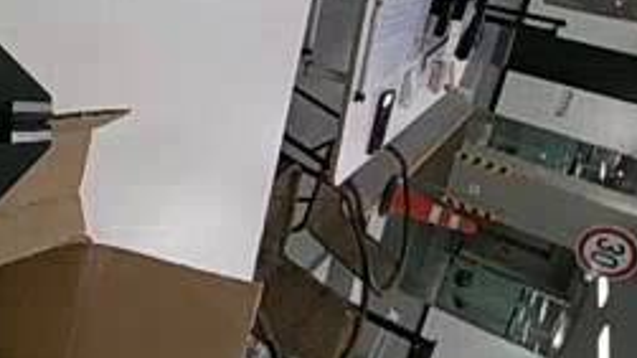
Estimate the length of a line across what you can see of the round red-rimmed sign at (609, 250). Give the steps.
Physical size ≈ 42.0 cm
Edges: (609, 227), (609, 278)
Apparent size = 278 - 227 = 51 px
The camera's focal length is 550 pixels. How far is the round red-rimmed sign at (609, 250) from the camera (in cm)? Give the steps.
Distance = focal length * physical size / apparent size = 550 * 42.0 / 51 = 452.9 cm
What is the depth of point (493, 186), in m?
7.764
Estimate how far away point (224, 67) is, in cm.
46.5
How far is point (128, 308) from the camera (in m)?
0.244
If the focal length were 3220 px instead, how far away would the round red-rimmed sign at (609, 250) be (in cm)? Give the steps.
Distance = focal length * physical size / apparent size = 3220 * 42.0 / 51 = 2651.8 cm
